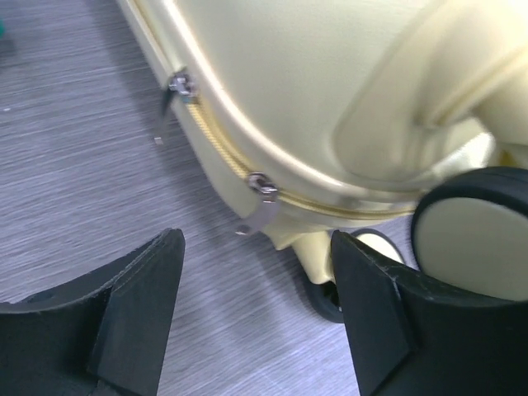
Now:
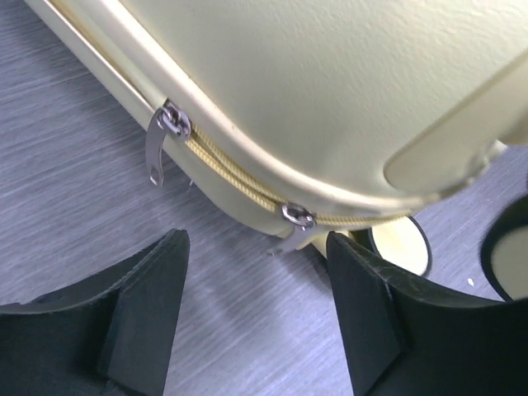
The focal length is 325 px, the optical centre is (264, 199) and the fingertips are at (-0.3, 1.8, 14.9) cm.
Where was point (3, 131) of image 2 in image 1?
[81, 103]
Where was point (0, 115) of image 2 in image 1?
[81, 90]
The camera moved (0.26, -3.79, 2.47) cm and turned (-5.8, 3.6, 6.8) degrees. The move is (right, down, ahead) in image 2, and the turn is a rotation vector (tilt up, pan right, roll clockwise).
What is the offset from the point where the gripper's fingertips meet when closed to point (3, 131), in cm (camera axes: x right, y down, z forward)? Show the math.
Match in image 1: (81, 103)
Lens distortion: small
Corrected for the turn = (81, 103) rotated by (5.8, -3.6, -6.8) degrees = (33, 87)
Disparity in y = 87 - 131 = -44 px
Pixels from centre = 87 - 199 = -112 px
Depth = (focal length × move down - pixels from centre × move ahead) / disparity = (325 × (-3.79) - (-112) × 2.47) / (-44) = (-1231.75 - (-276.64)) / (-44) = -955.11 / (-44) = 21.7 cm
Right of the camera ≈ -17.7 cm
Down from the camera ≈ -4.6 cm
Offset = (right, down, depth) - fingertips = (-17.7, -4.6, 21.7) - (-0.3, 1.8, 14.9) = (-17.4, -6.4, 6.8) cm
Would the fingertips close on that exact spot? no
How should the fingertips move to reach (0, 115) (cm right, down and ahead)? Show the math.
Match in image 1: (81, 90)
Lens distortion: small
Corrected for the turn = (81, 90) rotated by (5.8, -3.6, -6.8) degrees = (31, 73)
Disparity in y = 73 - 115 = -42 px
Pixels from centre = 73 - 199 = -126 px
Depth = (focal length × move down - pixels from centre × move ahead) / disparity = (325 × (-3.79) - (-126) × 2.47) / (-42) = (-1231.75 - (-311.22)) / (-42) = -920.53 / (-42) = 21.9 cm
Right of the camera ≈ -18.1 cm
Down from the camera ≈ -5.8 cm
Offset = (right, down, depth) - fingertips = (-18.1, -5.8, 21.9) - (-0.3, 1.8, 14.9) = (-17.8, -7.6, 7.0) cm
Would the fingertips close on that exact spot? no
